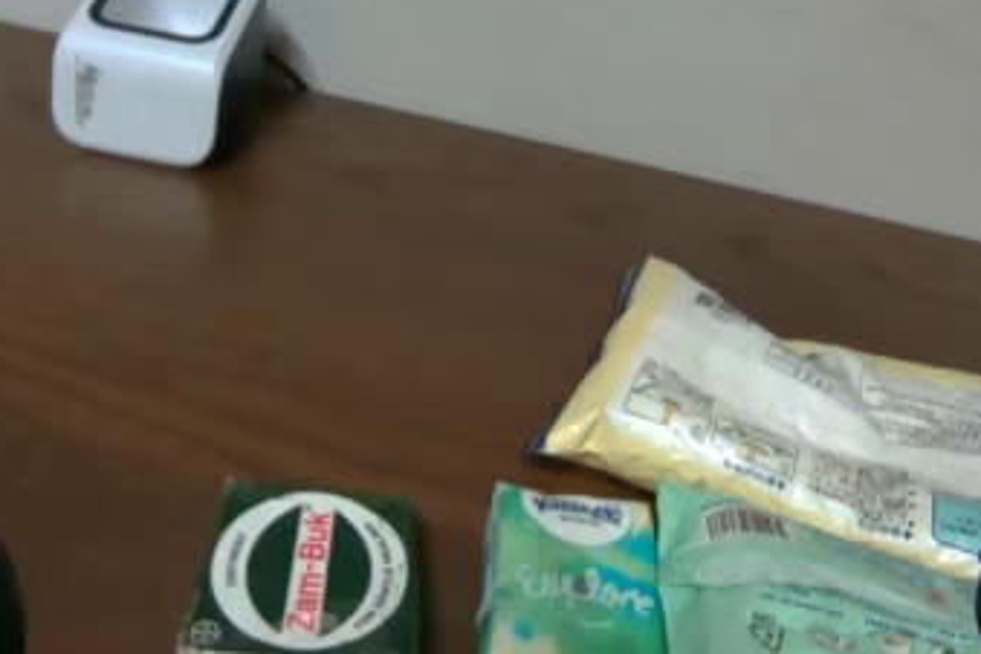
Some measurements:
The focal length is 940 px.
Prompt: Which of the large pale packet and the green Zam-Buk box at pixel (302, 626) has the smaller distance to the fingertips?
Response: the green Zam-Buk box

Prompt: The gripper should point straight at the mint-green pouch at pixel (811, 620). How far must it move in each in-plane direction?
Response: right: 85 mm, then down: 113 mm

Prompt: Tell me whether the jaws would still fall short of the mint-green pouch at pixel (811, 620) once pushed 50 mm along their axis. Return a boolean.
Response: true

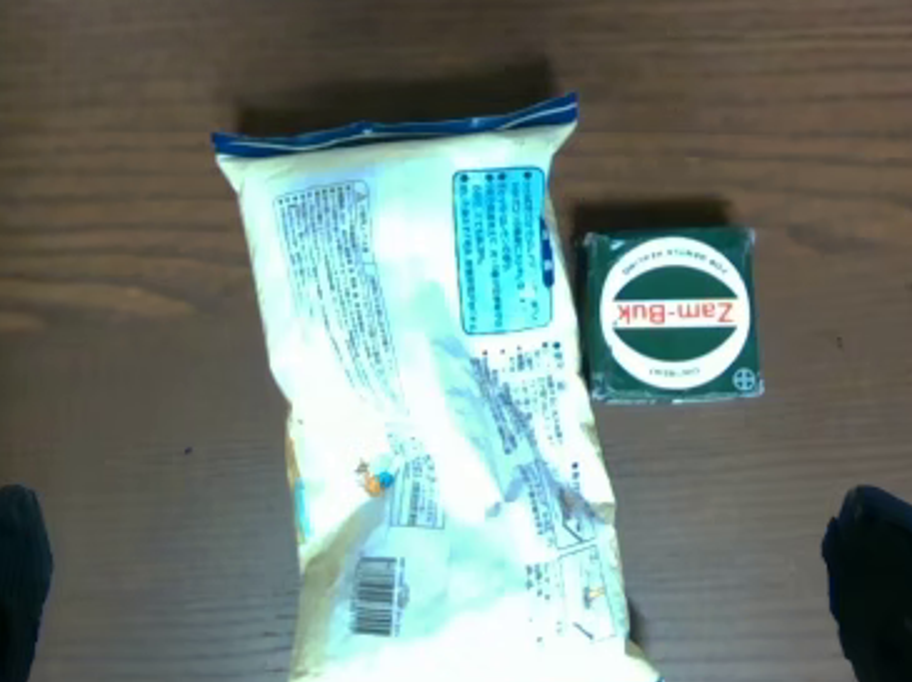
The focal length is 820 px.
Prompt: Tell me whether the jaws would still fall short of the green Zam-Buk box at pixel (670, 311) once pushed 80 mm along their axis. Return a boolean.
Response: true

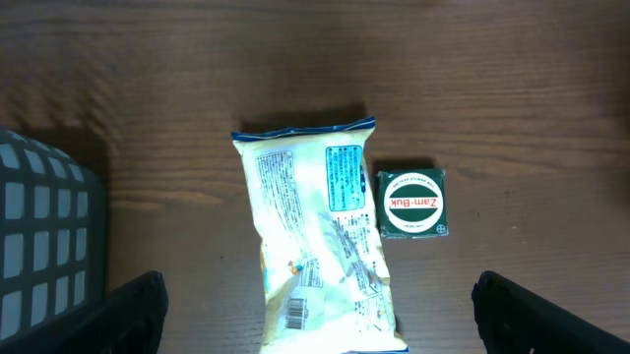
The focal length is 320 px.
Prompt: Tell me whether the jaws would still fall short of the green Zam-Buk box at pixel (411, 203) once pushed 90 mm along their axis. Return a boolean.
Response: true

